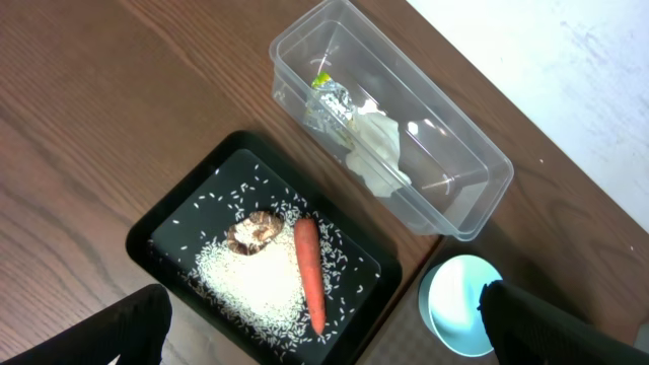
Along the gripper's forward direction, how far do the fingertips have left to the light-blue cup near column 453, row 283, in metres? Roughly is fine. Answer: 0.27 m.
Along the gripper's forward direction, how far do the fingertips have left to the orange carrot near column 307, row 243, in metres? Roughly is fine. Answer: 0.25 m.
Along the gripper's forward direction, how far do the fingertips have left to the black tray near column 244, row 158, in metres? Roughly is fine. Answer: 0.32 m.
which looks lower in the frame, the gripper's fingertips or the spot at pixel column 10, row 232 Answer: The gripper's fingertips.
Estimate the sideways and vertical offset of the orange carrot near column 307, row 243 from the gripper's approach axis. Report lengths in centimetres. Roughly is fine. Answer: Left 2 cm / down 16 cm.
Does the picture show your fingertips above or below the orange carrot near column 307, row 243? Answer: Below.
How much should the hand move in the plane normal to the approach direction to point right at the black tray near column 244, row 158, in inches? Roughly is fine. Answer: Left 4 in / down 3 in.
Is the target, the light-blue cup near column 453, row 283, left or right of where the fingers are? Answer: Right.
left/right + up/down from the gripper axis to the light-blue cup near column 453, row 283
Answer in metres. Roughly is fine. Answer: Right 0.17 m / down 0.25 m.
